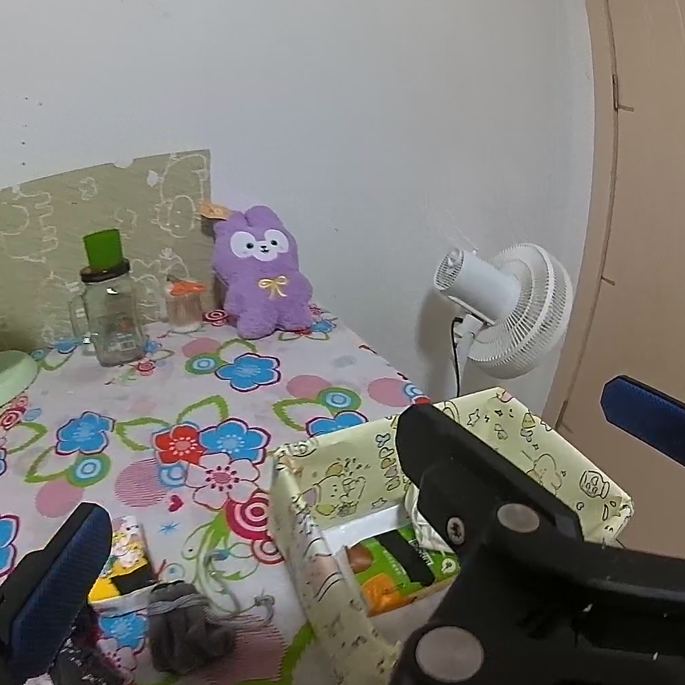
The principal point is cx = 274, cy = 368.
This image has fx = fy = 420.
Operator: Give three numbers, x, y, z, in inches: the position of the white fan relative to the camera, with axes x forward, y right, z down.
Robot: (27.4, 17.5, -6.0)
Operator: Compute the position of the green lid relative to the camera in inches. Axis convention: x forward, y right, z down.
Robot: (19.4, -9.3, -7.2)
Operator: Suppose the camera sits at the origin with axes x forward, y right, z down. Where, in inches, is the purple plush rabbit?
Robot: (23.5, -1.2, -6.6)
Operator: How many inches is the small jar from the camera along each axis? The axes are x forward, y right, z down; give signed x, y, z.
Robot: (24.7, -5.8, -4.9)
